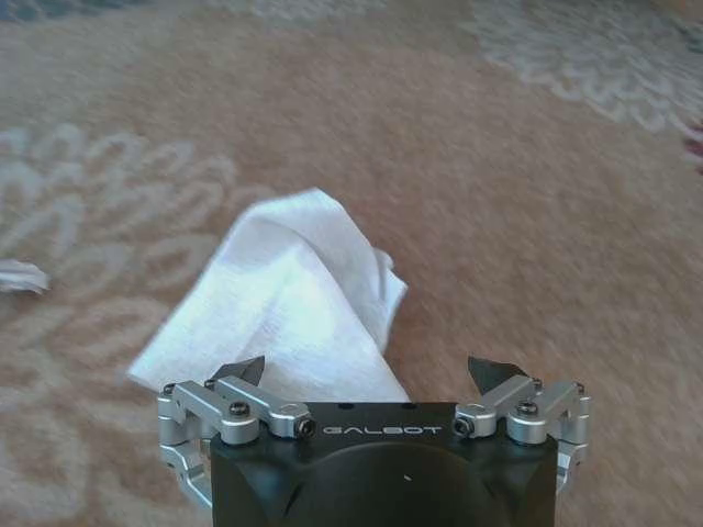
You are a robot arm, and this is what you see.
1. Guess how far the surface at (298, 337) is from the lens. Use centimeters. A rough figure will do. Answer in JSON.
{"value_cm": 21}
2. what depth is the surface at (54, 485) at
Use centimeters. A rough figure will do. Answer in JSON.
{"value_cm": 19}
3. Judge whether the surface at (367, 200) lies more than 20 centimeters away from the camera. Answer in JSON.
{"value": true}
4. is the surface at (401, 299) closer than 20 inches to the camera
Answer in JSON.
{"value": true}
